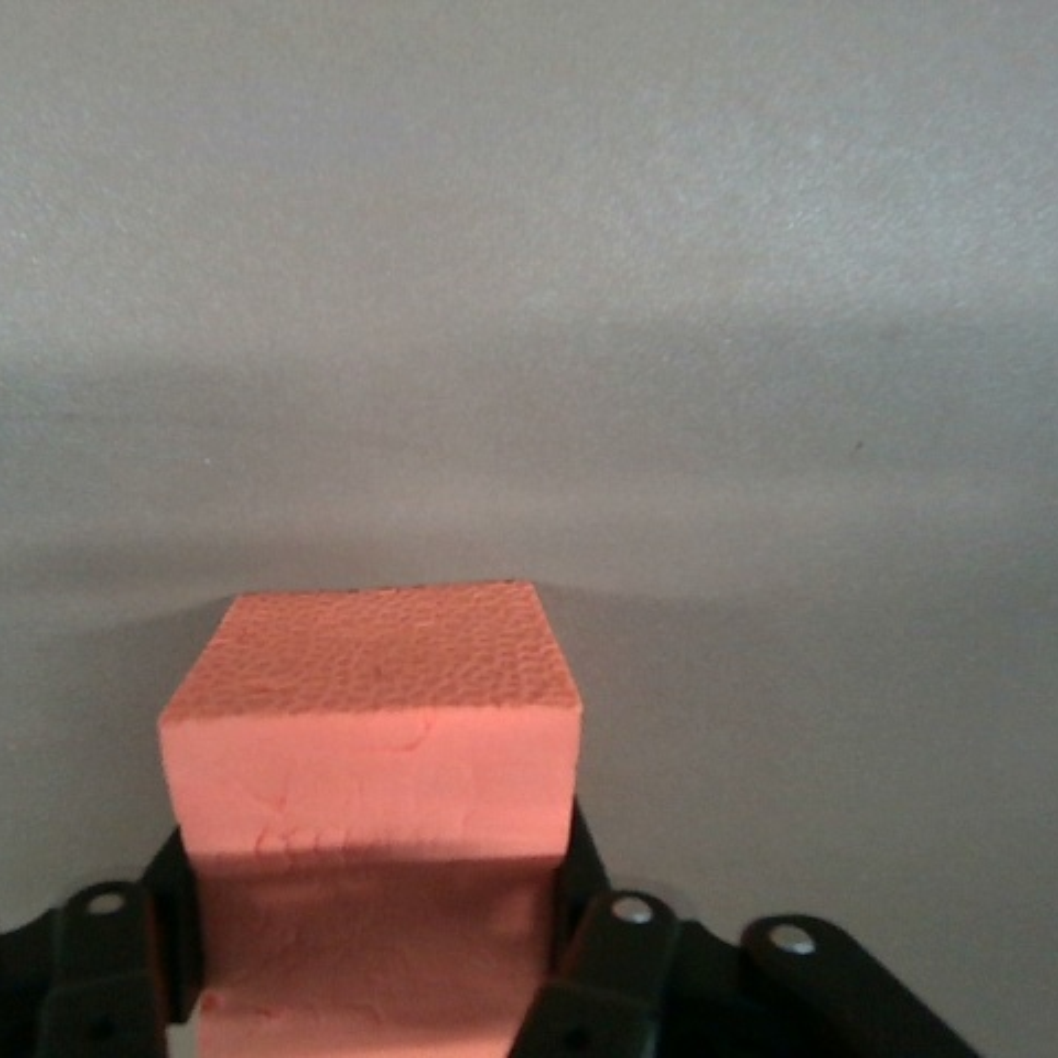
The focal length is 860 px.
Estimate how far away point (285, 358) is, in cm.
16.0
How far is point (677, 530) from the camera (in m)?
0.170
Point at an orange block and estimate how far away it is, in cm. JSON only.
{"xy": [371, 748], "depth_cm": 12.1}
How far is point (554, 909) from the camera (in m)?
0.132
